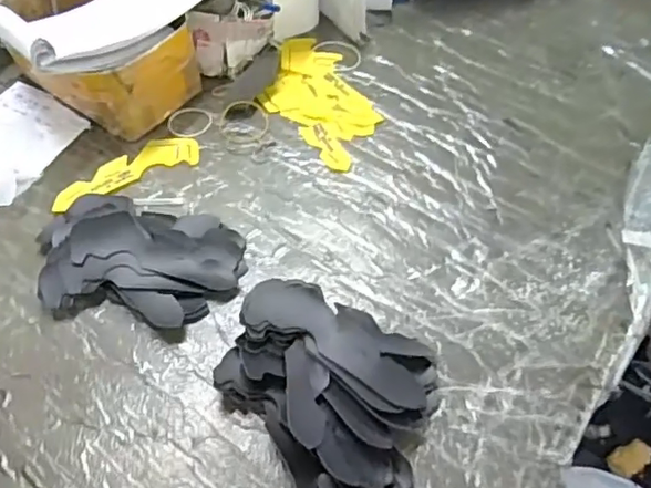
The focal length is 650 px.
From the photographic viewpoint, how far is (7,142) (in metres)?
0.616

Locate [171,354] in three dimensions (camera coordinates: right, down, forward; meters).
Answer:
(-0.122, 0.087, 0.506)

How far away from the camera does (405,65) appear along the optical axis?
0.710 m

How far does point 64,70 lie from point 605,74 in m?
0.543

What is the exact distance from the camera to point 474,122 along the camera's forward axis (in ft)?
2.156

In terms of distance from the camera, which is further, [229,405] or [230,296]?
[230,296]

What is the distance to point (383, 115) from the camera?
0.657 meters

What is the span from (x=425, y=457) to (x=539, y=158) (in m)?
0.314

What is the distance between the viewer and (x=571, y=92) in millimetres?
680

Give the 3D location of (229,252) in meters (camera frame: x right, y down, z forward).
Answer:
(-0.084, 0.007, 0.558)

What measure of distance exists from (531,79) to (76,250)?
48.8 centimetres

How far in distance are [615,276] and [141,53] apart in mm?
463

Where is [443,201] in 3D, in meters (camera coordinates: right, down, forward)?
(0.106, -0.039, 0.592)

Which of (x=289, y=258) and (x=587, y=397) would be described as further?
(x=289, y=258)

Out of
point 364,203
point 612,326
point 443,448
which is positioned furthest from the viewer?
point 364,203

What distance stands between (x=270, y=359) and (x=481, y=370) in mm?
157

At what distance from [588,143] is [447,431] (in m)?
0.325

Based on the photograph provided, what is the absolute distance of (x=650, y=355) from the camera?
3.773ft

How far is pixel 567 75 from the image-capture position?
69.1cm

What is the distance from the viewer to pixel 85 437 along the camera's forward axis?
469 millimetres

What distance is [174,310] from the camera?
51.9 cm

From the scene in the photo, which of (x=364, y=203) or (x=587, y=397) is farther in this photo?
(x=364, y=203)

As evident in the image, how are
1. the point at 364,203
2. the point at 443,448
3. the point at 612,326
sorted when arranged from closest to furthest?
the point at 443,448 < the point at 612,326 < the point at 364,203
